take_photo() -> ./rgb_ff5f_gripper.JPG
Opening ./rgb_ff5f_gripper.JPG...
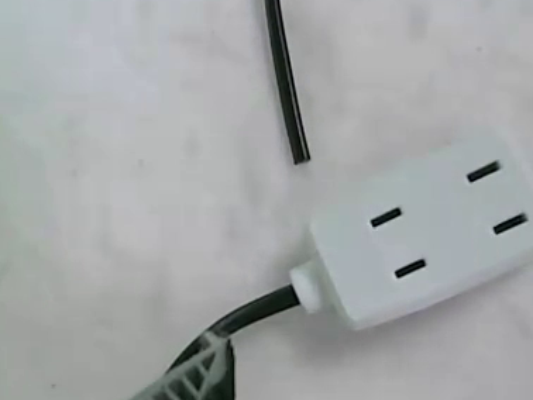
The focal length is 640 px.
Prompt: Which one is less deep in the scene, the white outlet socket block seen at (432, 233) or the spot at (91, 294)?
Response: white outlet socket block seen at (432, 233)

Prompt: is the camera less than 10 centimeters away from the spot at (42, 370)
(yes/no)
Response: no

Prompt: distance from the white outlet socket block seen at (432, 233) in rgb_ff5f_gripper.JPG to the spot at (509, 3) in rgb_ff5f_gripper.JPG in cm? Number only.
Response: 6.0

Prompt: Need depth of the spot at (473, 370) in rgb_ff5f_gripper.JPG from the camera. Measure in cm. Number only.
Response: 14.2

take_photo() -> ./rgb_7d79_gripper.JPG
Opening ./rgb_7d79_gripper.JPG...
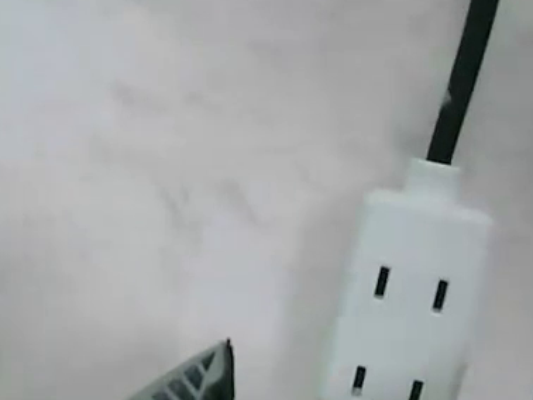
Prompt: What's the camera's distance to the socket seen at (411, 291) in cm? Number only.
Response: 13.4

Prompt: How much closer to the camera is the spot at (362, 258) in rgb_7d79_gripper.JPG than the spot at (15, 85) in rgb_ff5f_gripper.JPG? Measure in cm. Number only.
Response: 3.5

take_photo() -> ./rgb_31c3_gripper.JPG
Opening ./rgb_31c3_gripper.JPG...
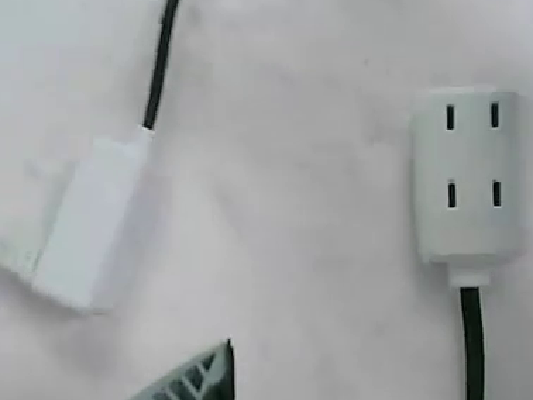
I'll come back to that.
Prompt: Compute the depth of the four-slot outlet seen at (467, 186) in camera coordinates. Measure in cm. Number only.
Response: 19.1

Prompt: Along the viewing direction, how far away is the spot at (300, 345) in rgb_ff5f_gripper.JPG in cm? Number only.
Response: 15.0

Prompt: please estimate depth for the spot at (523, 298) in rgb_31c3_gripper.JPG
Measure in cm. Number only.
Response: 18.7

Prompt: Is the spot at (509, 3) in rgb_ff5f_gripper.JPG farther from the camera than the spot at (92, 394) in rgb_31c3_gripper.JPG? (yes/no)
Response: no

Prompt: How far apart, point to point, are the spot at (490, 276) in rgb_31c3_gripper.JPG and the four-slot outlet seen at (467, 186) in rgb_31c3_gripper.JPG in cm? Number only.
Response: 2.8

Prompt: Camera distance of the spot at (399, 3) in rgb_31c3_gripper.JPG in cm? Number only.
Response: 21.0

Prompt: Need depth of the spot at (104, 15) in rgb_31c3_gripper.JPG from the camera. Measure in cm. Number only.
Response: 22.8

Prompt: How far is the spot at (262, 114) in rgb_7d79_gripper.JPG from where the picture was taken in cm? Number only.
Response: 15.5

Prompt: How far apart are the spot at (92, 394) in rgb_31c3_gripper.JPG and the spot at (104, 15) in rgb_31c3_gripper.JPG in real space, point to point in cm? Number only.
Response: 13.0

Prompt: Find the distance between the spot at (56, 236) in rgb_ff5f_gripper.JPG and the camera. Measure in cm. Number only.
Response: 16.4

